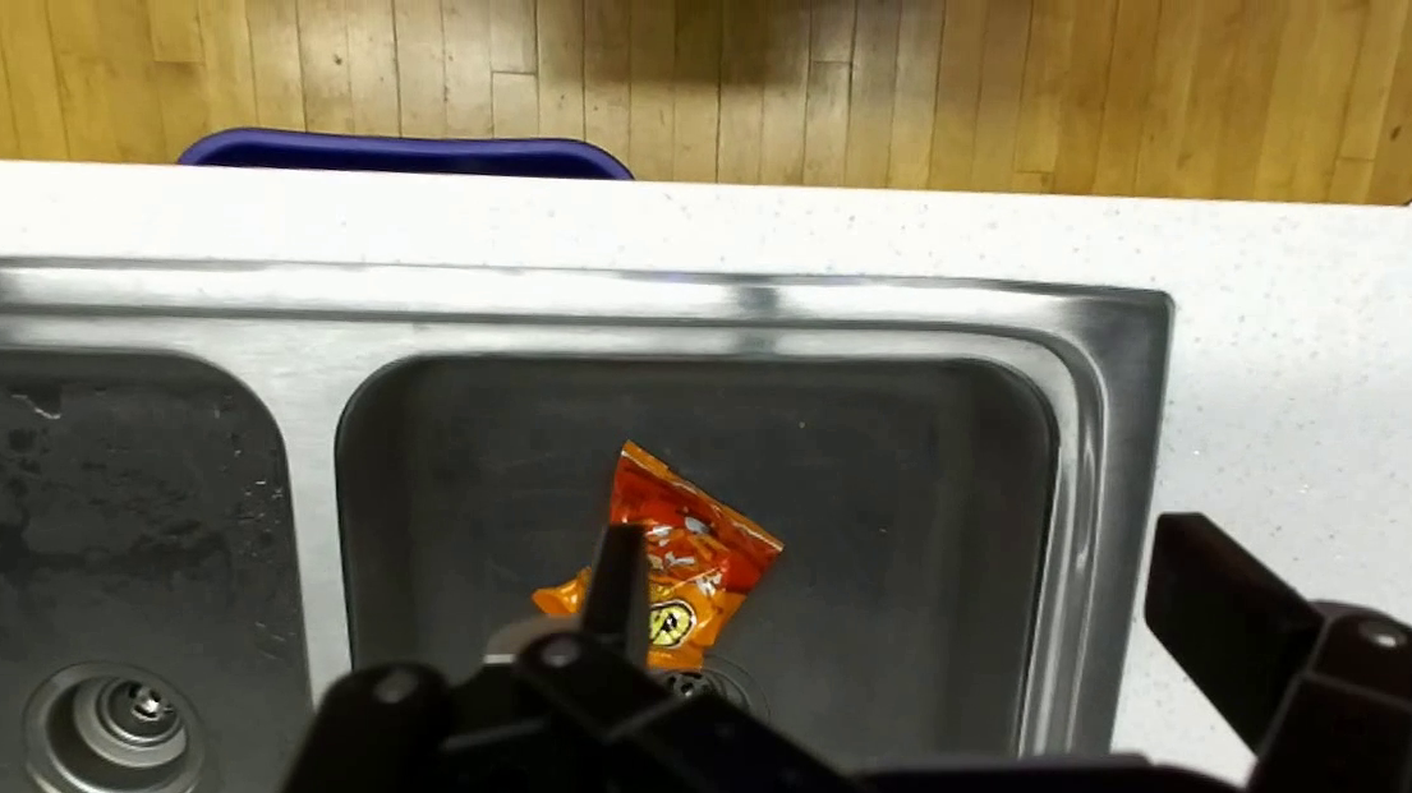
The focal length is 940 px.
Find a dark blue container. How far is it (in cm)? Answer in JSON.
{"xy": [268, 148], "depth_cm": 71.0}
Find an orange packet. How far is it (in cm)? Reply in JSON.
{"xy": [711, 551], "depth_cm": 59.9}
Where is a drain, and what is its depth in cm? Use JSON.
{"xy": [115, 738], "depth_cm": 62.9}
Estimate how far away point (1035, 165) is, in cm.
130.5
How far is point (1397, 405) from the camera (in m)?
0.477
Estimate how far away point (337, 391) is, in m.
0.437
